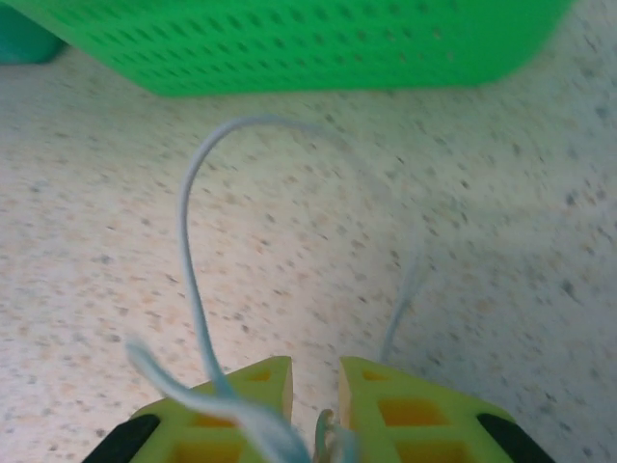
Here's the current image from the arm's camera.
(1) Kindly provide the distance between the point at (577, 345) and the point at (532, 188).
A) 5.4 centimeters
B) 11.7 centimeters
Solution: A
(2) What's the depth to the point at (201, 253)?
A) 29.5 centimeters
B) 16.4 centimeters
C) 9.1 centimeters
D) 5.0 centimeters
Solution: B
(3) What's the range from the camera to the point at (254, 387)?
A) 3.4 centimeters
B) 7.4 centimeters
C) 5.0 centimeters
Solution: B
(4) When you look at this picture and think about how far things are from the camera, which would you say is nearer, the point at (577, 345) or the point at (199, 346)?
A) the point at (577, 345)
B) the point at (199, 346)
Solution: A
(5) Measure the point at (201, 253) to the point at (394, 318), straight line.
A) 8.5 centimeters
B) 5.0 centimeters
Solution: A
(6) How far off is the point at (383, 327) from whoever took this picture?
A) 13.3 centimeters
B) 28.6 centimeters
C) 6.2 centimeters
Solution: A
